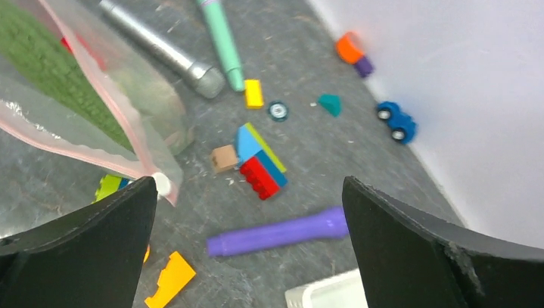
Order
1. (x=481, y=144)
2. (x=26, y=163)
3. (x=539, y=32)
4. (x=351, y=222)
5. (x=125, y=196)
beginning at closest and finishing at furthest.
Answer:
(x=125, y=196), (x=351, y=222), (x=26, y=163), (x=539, y=32), (x=481, y=144)

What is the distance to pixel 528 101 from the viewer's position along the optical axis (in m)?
0.517

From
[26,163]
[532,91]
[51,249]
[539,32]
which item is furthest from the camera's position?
[532,91]

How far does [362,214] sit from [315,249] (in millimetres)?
410

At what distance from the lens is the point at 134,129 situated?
0.612 ft

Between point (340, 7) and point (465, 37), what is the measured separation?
25.9 centimetres

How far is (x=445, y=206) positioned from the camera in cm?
65.4

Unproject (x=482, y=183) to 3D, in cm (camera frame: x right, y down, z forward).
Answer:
(38.8, 5.4, 62.6)

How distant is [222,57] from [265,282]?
360mm

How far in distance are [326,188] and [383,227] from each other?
0.459 m

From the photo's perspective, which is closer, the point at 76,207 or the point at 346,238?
the point at 76,207

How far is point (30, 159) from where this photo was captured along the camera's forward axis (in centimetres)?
40.0

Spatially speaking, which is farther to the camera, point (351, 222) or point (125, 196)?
point (351, 222)

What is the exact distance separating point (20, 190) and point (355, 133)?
1.749 feet

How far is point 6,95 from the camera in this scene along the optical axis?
198mm

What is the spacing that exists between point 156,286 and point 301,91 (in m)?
0.404

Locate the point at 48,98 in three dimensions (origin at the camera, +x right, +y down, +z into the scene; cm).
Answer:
(-15.6, -3.9, 21.6)

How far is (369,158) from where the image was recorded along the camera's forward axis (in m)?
0.621

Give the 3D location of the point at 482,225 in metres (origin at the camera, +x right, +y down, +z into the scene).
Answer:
(0.400, 0.137, 0.648)

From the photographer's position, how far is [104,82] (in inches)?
6.97

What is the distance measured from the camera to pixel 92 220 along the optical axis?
0.293ft

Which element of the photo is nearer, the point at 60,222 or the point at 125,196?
the point at 60,222

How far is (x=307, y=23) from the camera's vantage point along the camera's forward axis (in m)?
0.686
